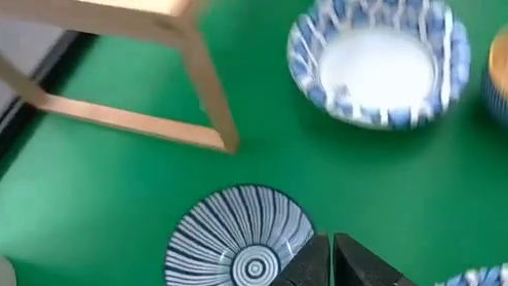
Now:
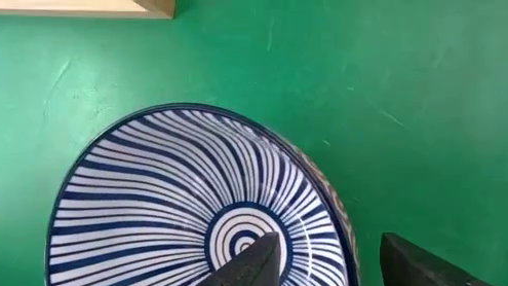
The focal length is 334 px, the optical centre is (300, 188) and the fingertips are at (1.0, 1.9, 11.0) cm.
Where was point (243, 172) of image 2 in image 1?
[262, 221]
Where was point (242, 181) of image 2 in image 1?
[260, 227]
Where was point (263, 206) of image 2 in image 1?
[268, 245]
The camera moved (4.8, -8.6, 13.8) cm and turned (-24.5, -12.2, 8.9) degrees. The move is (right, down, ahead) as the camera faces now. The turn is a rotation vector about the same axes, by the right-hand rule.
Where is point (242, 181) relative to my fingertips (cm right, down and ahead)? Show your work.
Match in image 1: (260, 227)
Lens distortion: small
Corrected for the turn = (260, 227) rotated by (24.5, 12.2, -8.9) degrees = (327, 81)
Parallax in y = 81 − 181 = -100 px
Pixels from centre = 81 − 188 = -107 px
Depth = (focal length × move down − pixels from centre × move ahead) ÷ parallax = (334 × (-8.6) − (-107) × 13.8) ÷ (-100) = (-2872.4 − (-1476.6)) ÷ (-100) = -1395.8 ÷ (-100) = 14.0 cm
Right of the camera = (x − centre x) × depth ÷ focal length = (242 − 300) × 14.0 ÷ 334 = -2.4 cm
Down from the camera = (y − centre y) × depth ÷ focal length = (181 − 188) × 14.0 ÷ 334 = -0.3 cm
Offset = (right, down, depth) − fingertips = (-2.4, -0.3, 14.0) − (1.0, 1.9, 11.0) = (-3.4, -2.2, 3.0) cm
Is that point where the fingertips would close? no
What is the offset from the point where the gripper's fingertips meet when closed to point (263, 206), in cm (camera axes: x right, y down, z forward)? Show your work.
Match in image 1: (268, 245)
Lens distortion: small
Corrected for the turn = (268, 245) rotated by (24.5, 12.2, -8.9) degrees = (338, 98)
Parallax in y = 98 − 206 = -108 px
Pixels from centre = 98 − 188 = -90 px
Depth = (focal length × move down − pixels from centre × move ahead) ÷ parallax = (334 × (-8.6) − (-90) × 13.8) ÷ (-108) = (-2872.4 − (-1242)) ÷ (-108) = -1630.4 ÷ (-108) = 15.1 cm
Right of the camera = (x − centre x) × depth ÷ focal length = (263 − 300) × 15.1 ÷ 334 = -1.7 cm
Down from the camera = (y − centre y) × depth ÷ focal length = (206 − 188) × 15.1 ÷ 334 = 0.8 cm
Offset = (right, down, depth) − fingertips = (-1.7, 0.8, 15.1) − (1.0, 1.9, 11.0) = (-2.7, -1.1, 4.1) cm
Is that point where the fingertips would close? no
